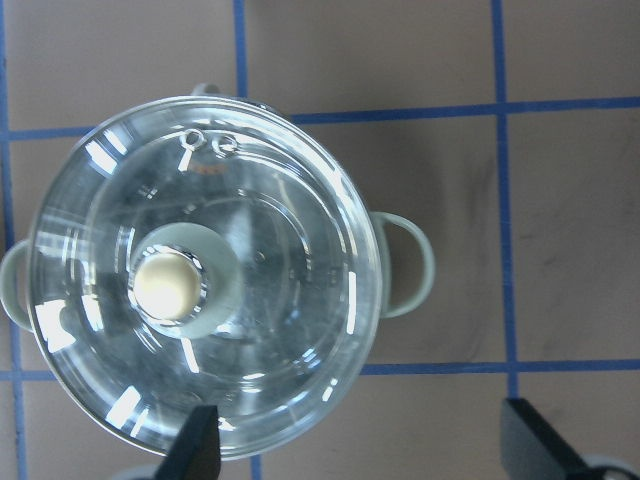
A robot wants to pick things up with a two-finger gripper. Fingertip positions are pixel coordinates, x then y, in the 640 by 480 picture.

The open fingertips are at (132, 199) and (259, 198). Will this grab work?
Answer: No

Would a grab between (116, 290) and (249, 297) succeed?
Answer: Yes

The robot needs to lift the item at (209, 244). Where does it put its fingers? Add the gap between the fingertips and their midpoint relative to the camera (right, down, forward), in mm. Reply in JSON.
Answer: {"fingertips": [[114, 285], [253, 280]], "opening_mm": 89, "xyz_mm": [-90, 29, 292]}

